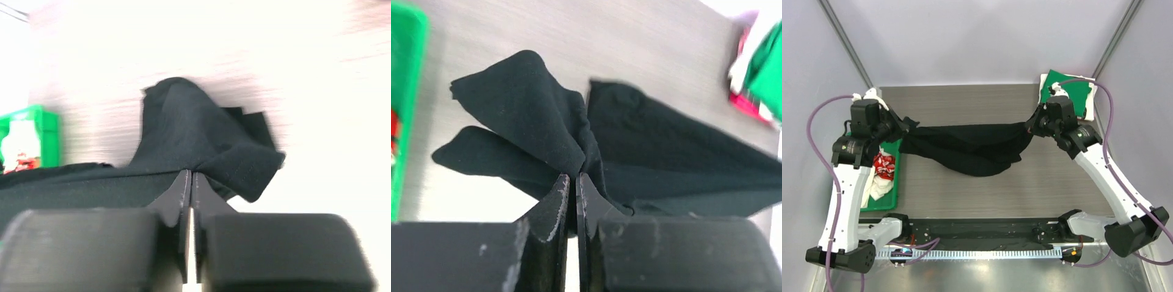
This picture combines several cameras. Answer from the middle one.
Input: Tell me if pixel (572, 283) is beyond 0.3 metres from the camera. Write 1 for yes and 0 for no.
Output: 1
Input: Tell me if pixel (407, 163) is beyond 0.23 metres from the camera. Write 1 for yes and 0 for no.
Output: 1
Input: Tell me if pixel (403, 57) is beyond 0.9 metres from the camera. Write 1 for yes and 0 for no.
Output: 0
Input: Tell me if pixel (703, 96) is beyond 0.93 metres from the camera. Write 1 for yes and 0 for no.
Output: 0
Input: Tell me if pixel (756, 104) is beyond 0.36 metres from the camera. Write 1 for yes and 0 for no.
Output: 1
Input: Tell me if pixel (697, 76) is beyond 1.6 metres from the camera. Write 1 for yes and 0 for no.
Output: 0
